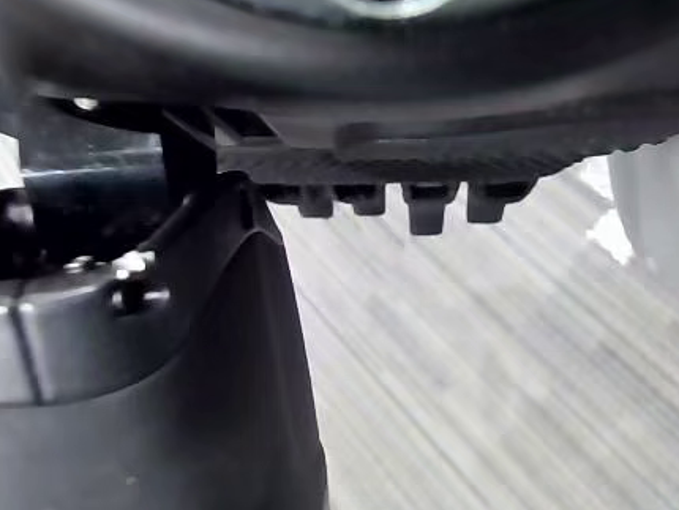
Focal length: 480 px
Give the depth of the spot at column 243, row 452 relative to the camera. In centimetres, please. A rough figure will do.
The depth is 6 centimetres.

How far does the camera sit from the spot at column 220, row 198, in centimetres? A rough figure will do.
Maybe 6 centimetres.

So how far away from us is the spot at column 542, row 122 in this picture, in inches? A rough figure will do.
The depth is 2 inches.

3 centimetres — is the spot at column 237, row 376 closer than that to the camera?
No

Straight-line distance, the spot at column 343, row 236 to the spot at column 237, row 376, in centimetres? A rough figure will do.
It comes to 79 centimetres.

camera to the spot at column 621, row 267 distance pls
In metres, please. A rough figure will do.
It's 0.63 metres away.

